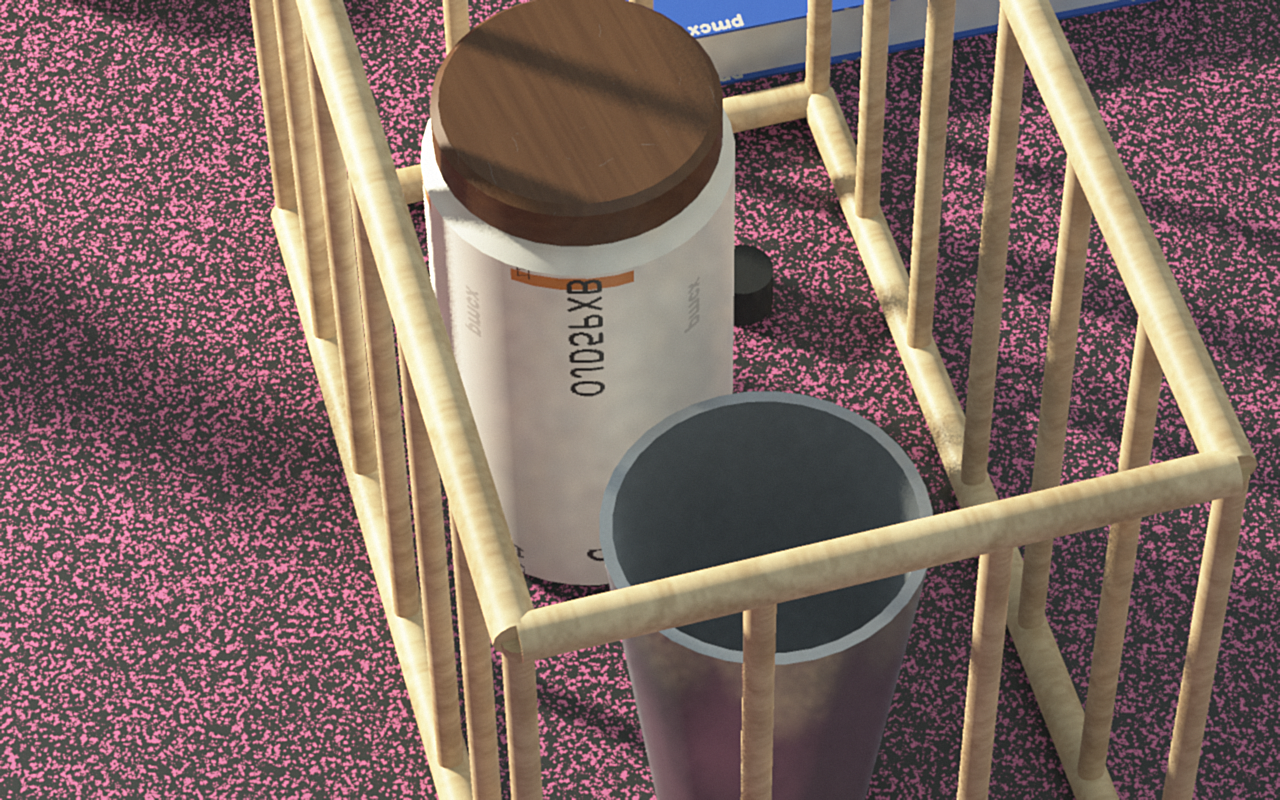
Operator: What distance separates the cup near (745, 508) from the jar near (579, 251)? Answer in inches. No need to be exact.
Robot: About 3 inches.
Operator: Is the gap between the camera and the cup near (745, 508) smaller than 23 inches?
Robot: No.
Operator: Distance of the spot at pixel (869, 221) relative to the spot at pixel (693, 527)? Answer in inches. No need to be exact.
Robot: About 6 inches.
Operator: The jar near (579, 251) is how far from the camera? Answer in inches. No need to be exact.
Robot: About 38 inches.
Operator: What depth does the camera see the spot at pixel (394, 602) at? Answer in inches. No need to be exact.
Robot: About 42 inches.
